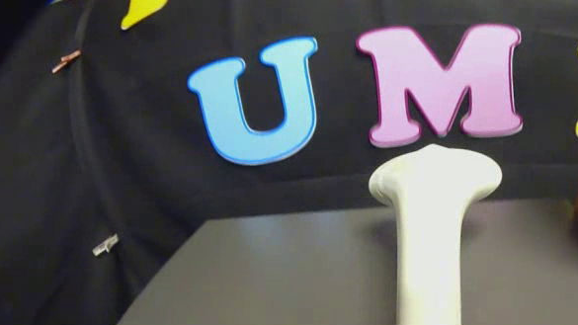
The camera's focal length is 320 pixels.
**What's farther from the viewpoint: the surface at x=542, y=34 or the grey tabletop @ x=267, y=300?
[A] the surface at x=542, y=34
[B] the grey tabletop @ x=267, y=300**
[A]

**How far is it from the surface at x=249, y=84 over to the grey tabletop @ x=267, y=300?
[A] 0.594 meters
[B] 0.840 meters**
[A]

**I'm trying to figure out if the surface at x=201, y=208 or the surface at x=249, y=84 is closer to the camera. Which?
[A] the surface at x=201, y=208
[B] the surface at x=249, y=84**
[B]

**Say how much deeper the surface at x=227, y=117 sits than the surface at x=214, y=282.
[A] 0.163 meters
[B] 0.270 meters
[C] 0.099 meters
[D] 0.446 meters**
[D]

